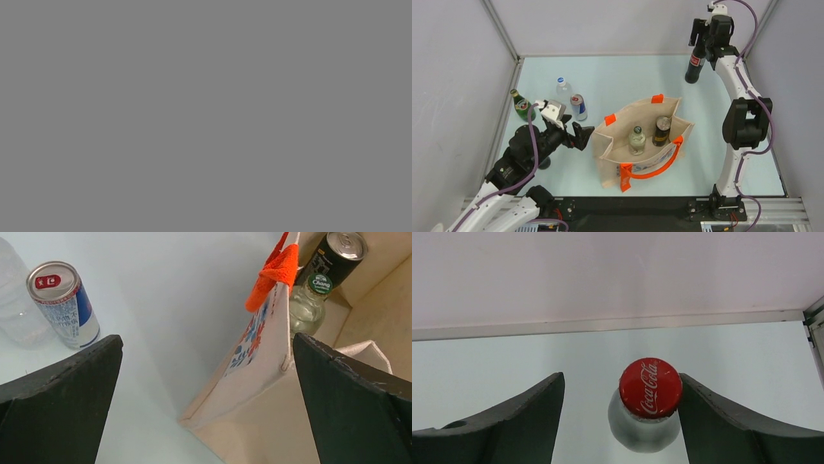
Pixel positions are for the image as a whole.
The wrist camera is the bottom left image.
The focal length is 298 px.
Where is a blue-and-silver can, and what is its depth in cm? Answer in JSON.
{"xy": [63, 307], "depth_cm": 31.5}
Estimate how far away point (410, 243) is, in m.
0.350
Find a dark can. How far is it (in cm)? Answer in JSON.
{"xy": [336, 257], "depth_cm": 37.1}
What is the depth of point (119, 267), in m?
0.490
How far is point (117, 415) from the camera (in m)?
0.375
